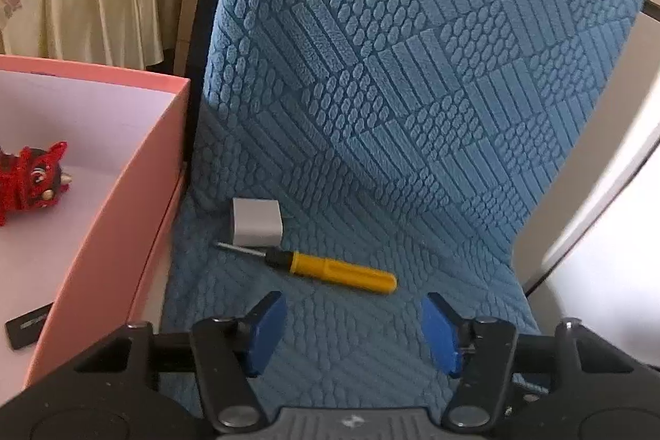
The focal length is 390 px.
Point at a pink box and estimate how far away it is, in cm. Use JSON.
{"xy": [88, 252], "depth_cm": 14.5}
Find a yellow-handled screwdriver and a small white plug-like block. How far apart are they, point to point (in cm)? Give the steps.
Yellow-handled screwdriver: pixel (368, 278), depth ≈ 33.5 cm
Small white plug-like block: pixel (255, 220), depth ≈ 32.4 cm
Difference across the image ≈ 10.9 cm
Depth difference = 33.5 − 32.4 = 1.1 cm
Straight-line distance = √(difference across the image² + depth difference²) = √(10.9² + 1.1²) = 11.0 cm
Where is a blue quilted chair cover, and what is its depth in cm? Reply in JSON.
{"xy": [414, 48], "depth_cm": 28.2}
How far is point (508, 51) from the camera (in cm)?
29.3
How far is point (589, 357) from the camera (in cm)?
7.6
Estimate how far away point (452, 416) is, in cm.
6.0
